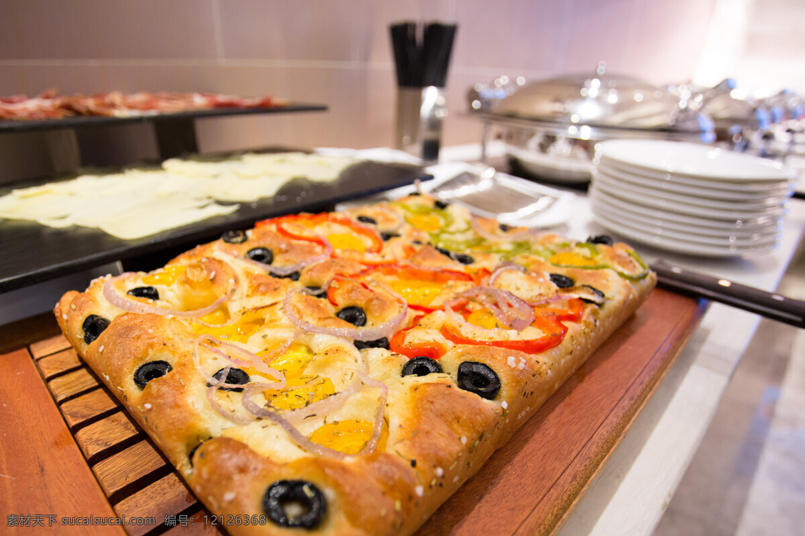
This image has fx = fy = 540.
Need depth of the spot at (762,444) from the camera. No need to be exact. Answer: ~844 mm
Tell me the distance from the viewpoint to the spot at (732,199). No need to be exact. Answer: ~548 mm
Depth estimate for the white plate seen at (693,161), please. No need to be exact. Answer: ~623 mm
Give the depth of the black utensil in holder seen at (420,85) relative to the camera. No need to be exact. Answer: ~935 mm
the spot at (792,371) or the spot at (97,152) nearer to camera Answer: the spot at (97,152)
